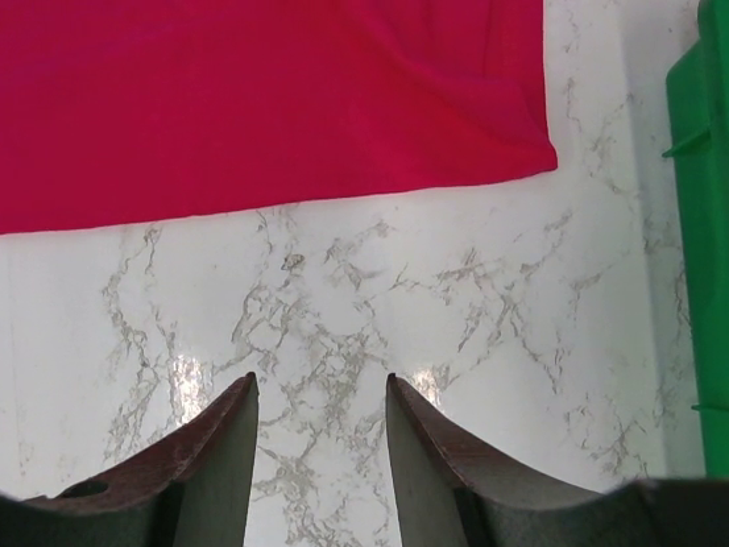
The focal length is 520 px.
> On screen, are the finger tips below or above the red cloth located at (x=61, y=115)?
Below.
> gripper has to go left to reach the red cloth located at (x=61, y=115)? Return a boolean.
True
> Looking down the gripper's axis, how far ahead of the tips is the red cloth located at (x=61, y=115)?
191 mm.
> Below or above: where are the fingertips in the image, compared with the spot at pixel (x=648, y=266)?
Below.
